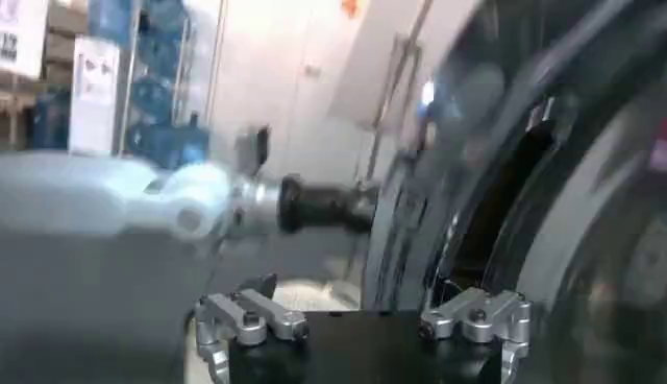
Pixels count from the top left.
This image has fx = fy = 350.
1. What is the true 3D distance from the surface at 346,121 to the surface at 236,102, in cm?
Around 107.9 cm.
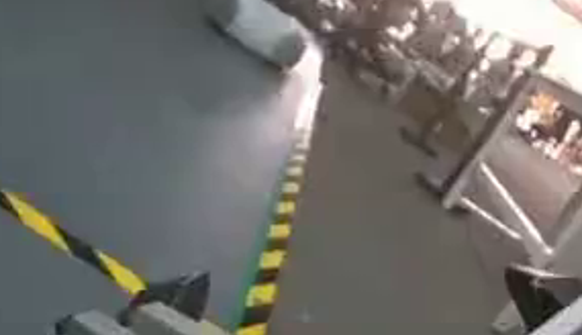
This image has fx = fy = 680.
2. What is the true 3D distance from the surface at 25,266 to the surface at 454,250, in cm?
Around 216.5 cm.
